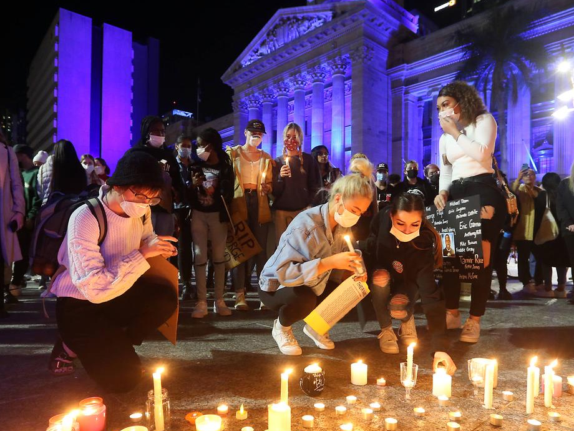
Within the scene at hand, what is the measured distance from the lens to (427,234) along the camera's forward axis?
3.50 meters

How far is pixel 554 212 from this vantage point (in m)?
6.45

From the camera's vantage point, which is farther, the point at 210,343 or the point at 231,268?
the point at 231,268

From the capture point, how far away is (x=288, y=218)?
5.44 m

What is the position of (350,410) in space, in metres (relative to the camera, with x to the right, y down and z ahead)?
(0.34, 1.03, 2.19)

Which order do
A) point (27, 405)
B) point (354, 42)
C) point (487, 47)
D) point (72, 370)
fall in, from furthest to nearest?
point (354, 42) > point (487, 47) > point (72, 370) > point (27, 405)

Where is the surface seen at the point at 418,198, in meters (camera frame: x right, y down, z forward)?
(1.03, -0.13, 3.19)

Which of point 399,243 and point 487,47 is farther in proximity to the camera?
point 487,47

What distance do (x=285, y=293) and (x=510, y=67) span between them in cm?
2423

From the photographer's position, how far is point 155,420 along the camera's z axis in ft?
6.57

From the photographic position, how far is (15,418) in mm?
2191

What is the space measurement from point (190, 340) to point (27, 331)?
1677 mm

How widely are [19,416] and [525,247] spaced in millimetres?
6670

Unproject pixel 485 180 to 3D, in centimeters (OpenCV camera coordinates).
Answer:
(168, -30, 341)

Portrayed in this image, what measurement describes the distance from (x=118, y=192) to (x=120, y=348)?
0.90 metres

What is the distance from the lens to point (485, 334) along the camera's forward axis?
3.78 meters

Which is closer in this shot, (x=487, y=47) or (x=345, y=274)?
(x=345, y=274)

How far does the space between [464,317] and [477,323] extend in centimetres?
131

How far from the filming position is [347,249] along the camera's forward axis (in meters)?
3.46

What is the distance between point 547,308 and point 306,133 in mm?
37189

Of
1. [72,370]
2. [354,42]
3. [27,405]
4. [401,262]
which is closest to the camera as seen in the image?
[27,405]

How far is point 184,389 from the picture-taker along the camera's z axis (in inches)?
101

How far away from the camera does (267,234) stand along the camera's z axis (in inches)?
224
